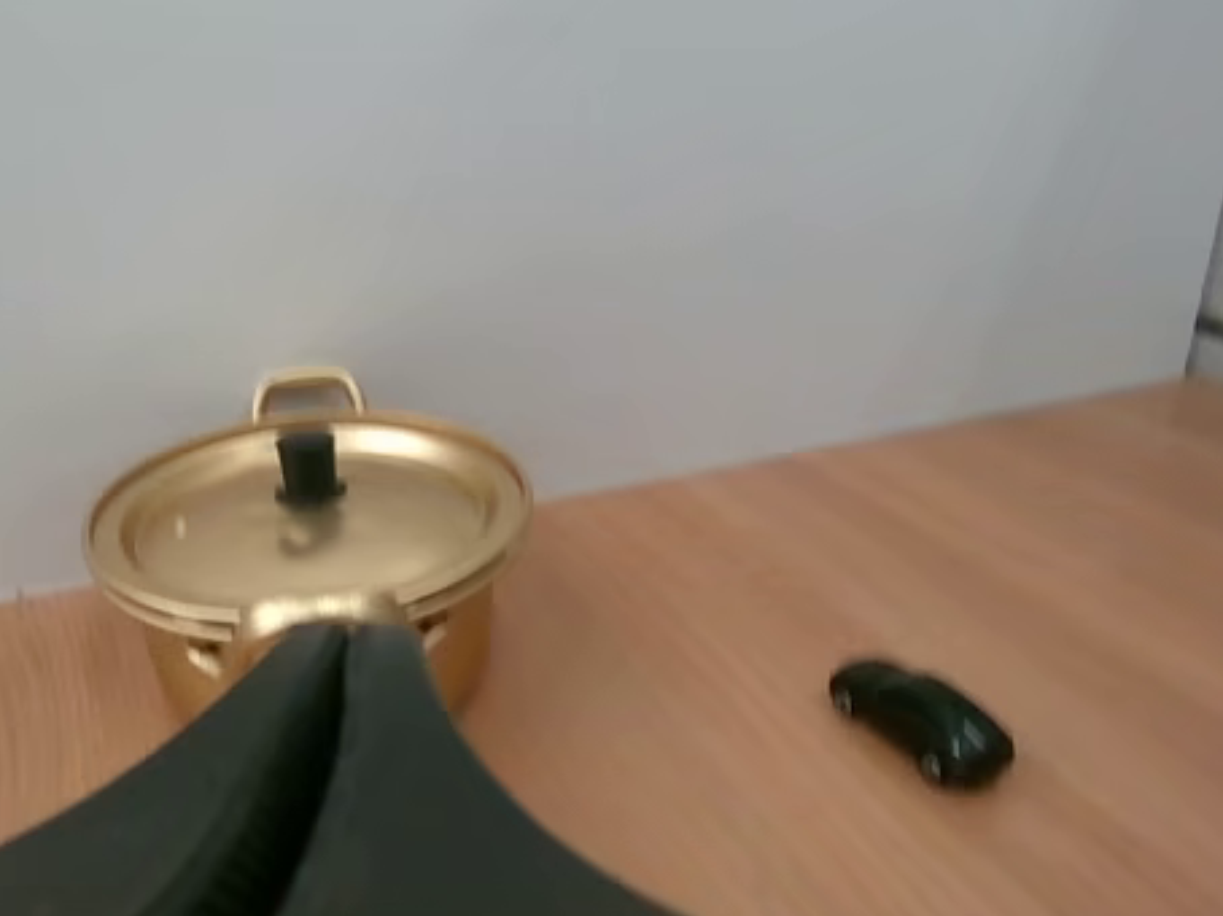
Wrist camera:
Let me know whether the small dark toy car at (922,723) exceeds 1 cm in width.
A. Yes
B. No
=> A
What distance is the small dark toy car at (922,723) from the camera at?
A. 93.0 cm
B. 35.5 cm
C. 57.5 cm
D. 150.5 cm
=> B
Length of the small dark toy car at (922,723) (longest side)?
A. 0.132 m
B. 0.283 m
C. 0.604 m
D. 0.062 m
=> D
